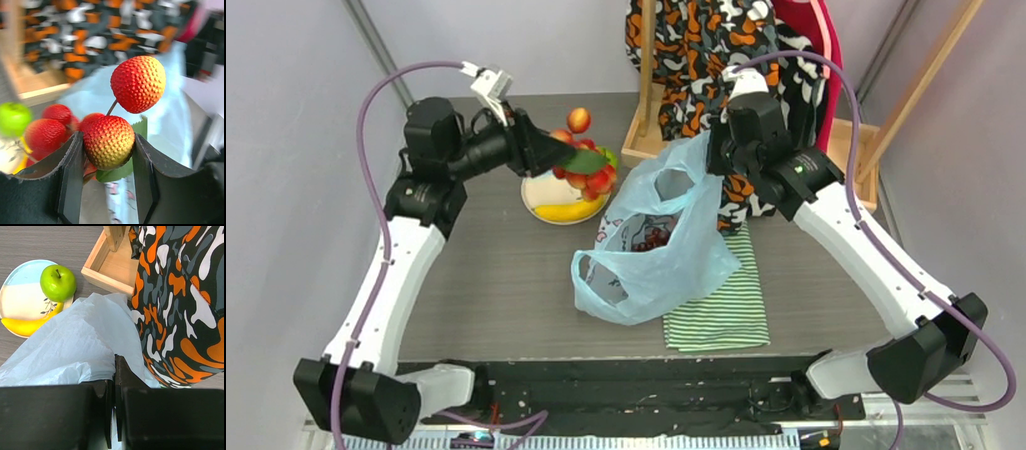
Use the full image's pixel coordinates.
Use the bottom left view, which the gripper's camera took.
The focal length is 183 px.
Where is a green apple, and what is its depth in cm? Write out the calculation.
Pixel: (58, 282)
Edge pixels: (40, 280), (76, 287)
Span in the image = √((76 - 40)² + (287 - 280)²) = 37 px
Real span ≈ 7.6 cm
Distance = focal length × real span / span in the image = 183 × 7.6 / 37 = 37.6 cm
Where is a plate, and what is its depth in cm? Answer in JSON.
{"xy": [19, 296], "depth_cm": 47.4}
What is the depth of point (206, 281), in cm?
13.3
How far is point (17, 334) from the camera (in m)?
0.447
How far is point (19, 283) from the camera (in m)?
0.480
